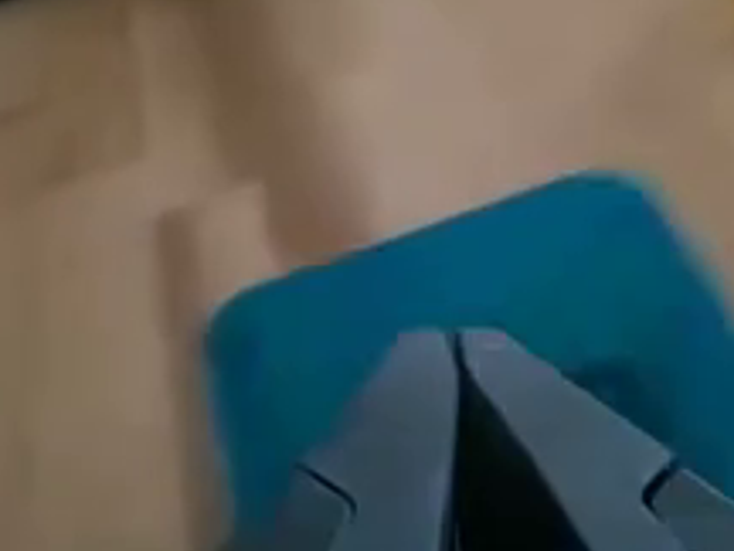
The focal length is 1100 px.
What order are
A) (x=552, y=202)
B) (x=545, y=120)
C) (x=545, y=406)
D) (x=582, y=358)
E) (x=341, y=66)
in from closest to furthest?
(x=545, y=406) < (x=552, y=202) < (x=582, y=358) < (x=545, y=120) < (x=341, y=66)

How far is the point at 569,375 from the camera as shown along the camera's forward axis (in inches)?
13.15

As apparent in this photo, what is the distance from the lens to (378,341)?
0.32m

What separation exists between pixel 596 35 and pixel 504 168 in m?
0.08

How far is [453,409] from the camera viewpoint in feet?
0.28

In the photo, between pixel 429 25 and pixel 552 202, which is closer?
pixel 552 202

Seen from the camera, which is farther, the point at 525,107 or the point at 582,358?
the point at 525,107

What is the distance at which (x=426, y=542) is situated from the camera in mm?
66

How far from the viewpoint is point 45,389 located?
38.4cm

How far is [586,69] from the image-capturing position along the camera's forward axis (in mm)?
434

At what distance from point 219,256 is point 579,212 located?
15.6 cm

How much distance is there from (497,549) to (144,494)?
273mm

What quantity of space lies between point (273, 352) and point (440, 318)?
0.159 feet

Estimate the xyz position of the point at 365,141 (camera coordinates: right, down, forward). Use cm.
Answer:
(-0.1, -5.3, 43.6)

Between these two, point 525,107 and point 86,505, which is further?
point 525,107

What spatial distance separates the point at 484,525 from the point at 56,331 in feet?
1.11

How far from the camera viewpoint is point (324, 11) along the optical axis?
50.9 centimetres

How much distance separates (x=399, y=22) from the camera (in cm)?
48.8

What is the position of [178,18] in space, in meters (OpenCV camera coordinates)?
(-0.092, -0.126, 0.534)

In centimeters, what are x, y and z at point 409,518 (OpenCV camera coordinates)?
(0.3, 1.5, 6.8)

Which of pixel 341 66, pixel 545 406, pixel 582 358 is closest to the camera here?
pixel 545 406

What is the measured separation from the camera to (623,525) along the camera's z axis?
6.8cm

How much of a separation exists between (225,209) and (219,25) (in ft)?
0.44
